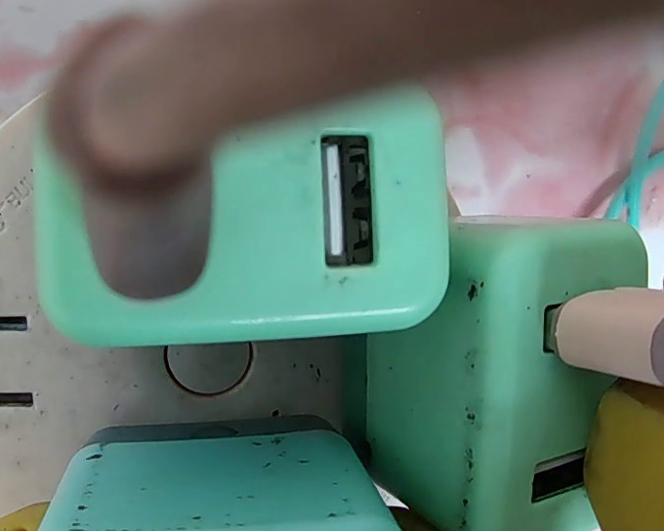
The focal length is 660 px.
[request] How far does the camera sit from the surface at (20, 492) (centimeters)? A rough figure will do. Spell it out.
[reply] nine centimetres
[request] How far does the camera sit from the surface at (464, 390) (centimeters)? A rough figure will do. Spell it out.
[reply] seven centimetres
[request] How far does the camera sit from the surface at (169, 474) (centimeters)? A rough figure will do. Spell it out.
[reply] seven centimetres
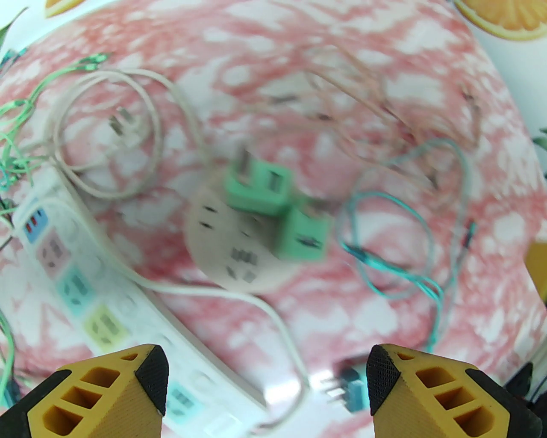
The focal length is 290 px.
[request] How far does the camera sit from the surface at (436, 167) (centimeters)? A rough figure will do. Spell it out.
[reply] twenty-seven centimetres
[request] How far does the camera sit from the surface at (227, 355) (centimeters)? A rough figure will do. Spell it out.
[reply] twenty-three centimetres
[request] How far does the camera sit from the surface at (145, 172) (centimeters)? A rough figure will do. Spell it out.
[reply] twenty-five centimetres
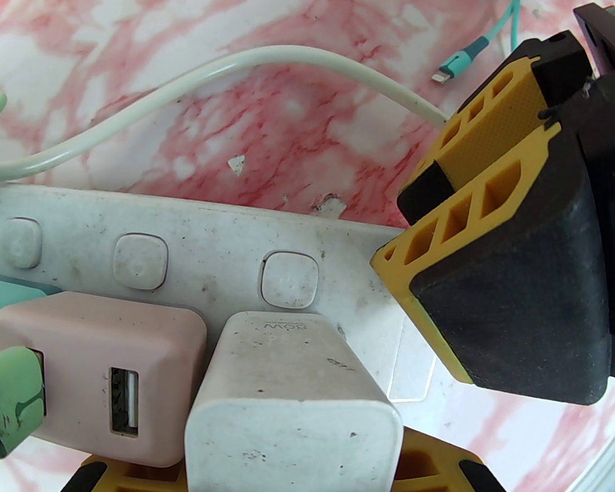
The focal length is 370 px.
[request] How far does the camera sit from the surface at (306, 222) (centimeters)? A rough figure will do. Spell it out.
[reply] ten centimetres
[request] How far does the camera sit from the surface at (307, 332) (centimeters)? A rough figure will do. Spell it out.
[reply] eight centimetres
[request] How far does the camera sit from the surface at (163, 61) (centimeters)? A rough figure will do. Spell it out.
[reply] twelve centimetres
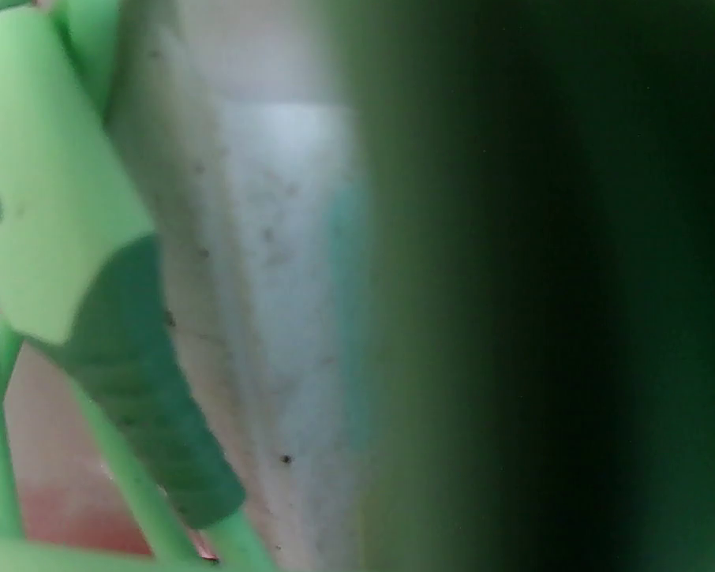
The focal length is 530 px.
[request] How far does the camera sit from the surface at (50, 443) (centimeters)? A rough figure will do. Spell it out.
[reply] six centimetres
[request] How far does the camera sit from the surface at (69, 502) (centimeters)? A rough figure will do. Spell it out.
[reply] seven centimetres
[request] How far does the camera sit from the surface at (36, 487) (centimeters)? A rough figure will do. Spell it out.
[reply] six centimetres
